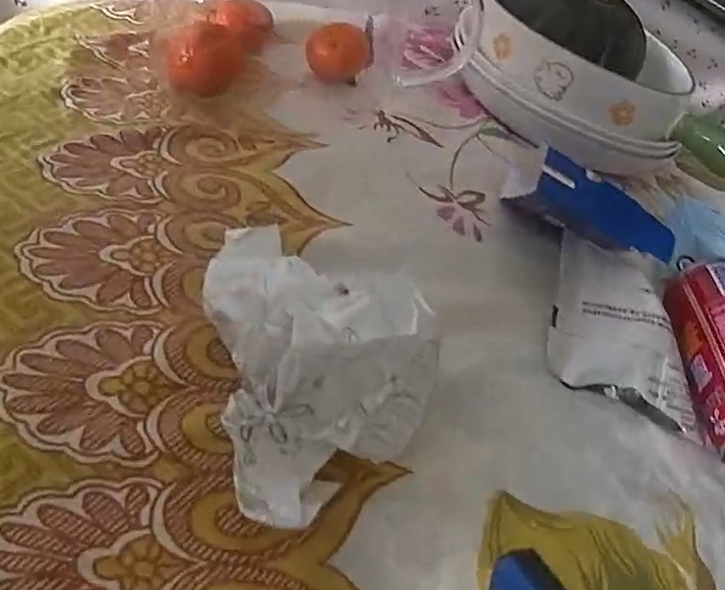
Estimate how far from the lens the point at <450, 587> is. (Unit: m)
0.17
Estimate how far from the lens the crumpled tissue at <321, 377> is. (Unit: m)
0.15
Estimate how far from the lens the point at <175, 466> is. (Unit: m)
0.17
Estimate how far from the lens the point at <540, 502> is. (Unit: m)
0.20
Estimate how far from the lens the point at <356, 291> is. (Unit: m)
0.17
Estimate how far from the lens the point at <224, 79> is. (Unit: m)
0.31
Between the crumpled tissue at <321, 377> and the point at <175, 466>, what's the distance? (Unit: m)
0.06
Please report the distance between the lens and the point at <499, 420>. (Unit: m)
0.22
